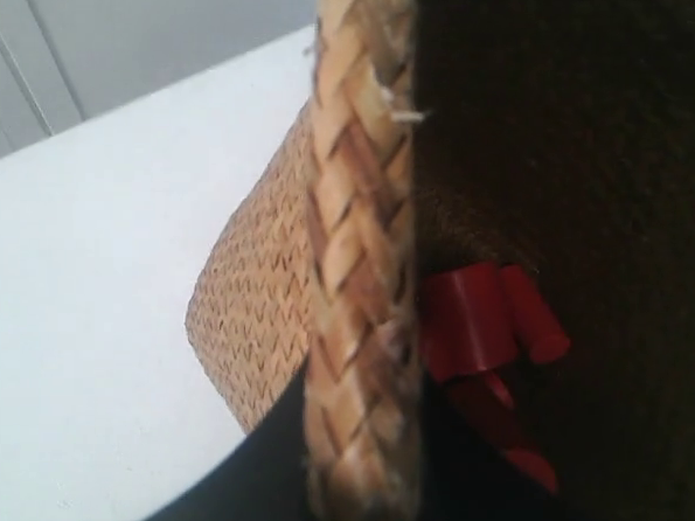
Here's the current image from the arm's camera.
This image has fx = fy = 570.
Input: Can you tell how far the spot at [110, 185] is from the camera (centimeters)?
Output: Somewhere near 55.2 cm.
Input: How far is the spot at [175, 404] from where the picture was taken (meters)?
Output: I'd estimate 0.410 m.
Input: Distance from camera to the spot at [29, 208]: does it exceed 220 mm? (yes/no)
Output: Yes.
